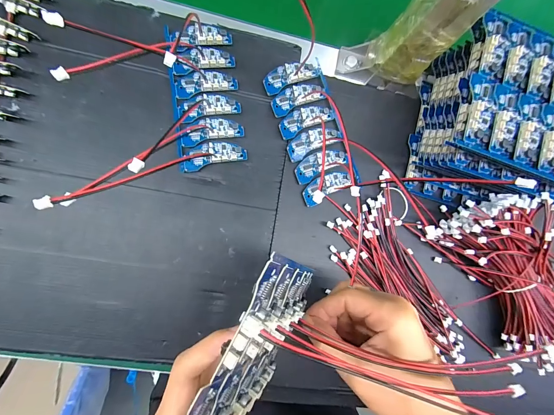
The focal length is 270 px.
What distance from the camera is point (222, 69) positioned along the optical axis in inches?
11.62

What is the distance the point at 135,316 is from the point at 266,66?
298 mm

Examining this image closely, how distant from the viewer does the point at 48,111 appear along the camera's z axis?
271mm

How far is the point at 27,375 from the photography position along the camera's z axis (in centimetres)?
85.7

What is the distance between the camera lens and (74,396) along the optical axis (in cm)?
64.9

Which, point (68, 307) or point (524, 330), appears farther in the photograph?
point (524, 330)

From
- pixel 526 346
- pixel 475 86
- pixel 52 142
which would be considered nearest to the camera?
pixel 475 86

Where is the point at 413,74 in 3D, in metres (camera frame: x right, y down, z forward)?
(0.147, -0.144, 0.292)

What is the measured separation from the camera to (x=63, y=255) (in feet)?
0.85

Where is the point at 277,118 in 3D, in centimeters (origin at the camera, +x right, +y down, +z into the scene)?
(0.0, -9.8, 29.8)

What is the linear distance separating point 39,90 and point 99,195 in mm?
122

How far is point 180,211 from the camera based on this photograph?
28.1 cm

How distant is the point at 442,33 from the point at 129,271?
36.3 centimetres

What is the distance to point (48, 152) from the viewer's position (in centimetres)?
26.9

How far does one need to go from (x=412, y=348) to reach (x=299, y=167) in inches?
7.58

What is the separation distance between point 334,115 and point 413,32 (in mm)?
102

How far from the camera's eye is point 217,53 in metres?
0.29

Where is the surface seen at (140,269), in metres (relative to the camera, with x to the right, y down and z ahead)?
(-0.136, 0.062, 0.268)

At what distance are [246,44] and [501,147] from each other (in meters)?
0.28

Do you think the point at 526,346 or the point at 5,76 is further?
the point at 526,346

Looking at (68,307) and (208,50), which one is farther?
(208,50)

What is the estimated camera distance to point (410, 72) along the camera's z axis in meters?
0.29

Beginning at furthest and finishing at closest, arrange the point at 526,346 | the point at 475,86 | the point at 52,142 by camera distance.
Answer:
the point at 526,346 → the point at 52,142 → the point at 475,86
